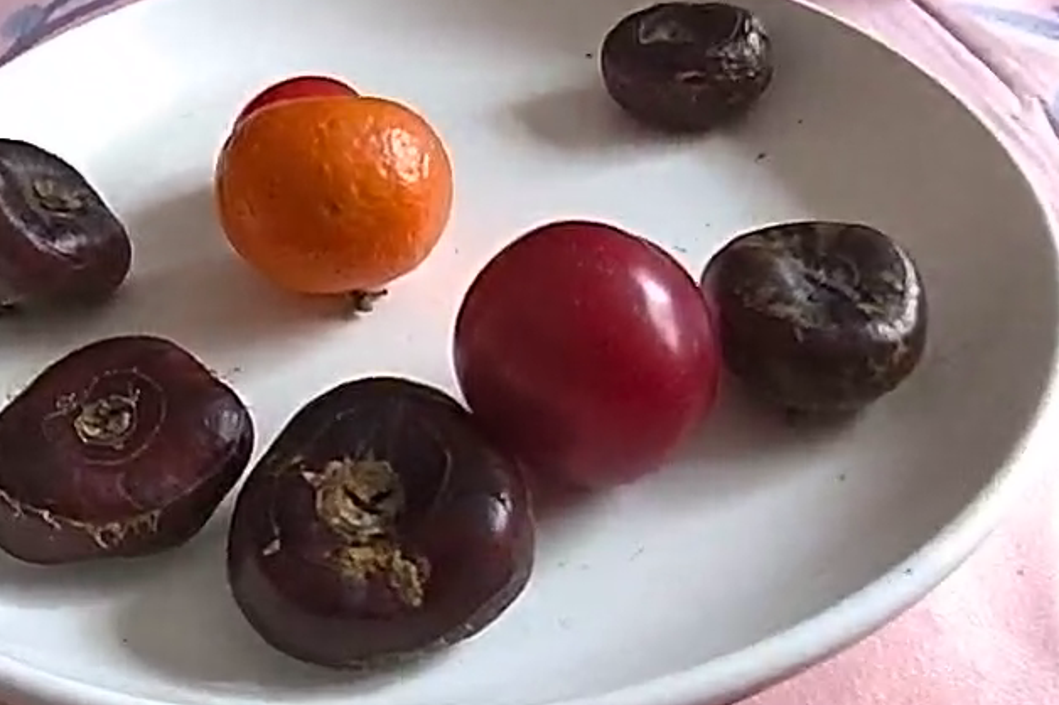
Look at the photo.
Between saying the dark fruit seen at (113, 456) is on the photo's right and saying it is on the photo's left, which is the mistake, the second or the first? The first
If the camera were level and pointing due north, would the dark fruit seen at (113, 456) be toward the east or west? West
